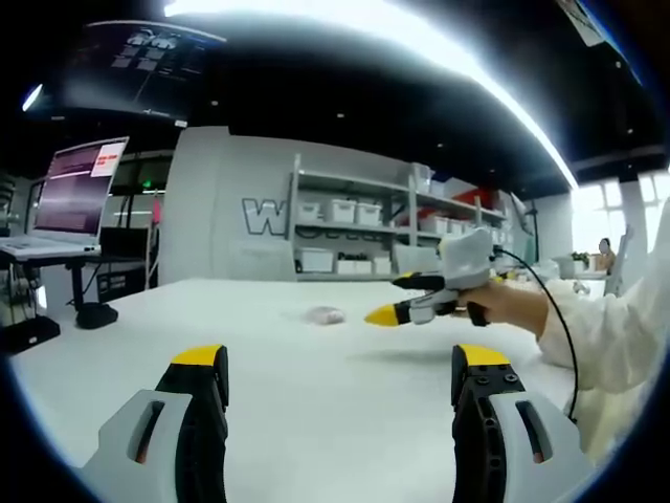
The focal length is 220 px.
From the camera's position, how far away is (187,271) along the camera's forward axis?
2304 millimetres

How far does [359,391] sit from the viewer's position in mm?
193

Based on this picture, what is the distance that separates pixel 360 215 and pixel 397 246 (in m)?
1.164

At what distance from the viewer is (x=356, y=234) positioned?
131.45 inches

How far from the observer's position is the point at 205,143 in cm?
242.0

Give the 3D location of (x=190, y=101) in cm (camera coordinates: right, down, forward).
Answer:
(-189.3, -192.3, 184.1)

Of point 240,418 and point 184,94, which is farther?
point 184,94

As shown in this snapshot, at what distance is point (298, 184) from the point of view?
9.197 ft

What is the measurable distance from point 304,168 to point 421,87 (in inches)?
80.00

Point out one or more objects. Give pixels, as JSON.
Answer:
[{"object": "laptop", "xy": [65, 204]}]

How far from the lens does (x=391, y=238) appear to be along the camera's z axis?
354.4 cm

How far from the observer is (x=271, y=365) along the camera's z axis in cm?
24.0

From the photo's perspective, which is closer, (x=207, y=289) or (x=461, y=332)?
(x=461, y=332)

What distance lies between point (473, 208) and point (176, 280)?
4.865 m

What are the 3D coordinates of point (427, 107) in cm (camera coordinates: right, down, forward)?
(117.8, -193.0, 232.6)

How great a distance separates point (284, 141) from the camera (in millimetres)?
3043

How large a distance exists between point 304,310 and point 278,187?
2.777 m

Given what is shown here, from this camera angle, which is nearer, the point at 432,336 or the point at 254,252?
the point at 432,336
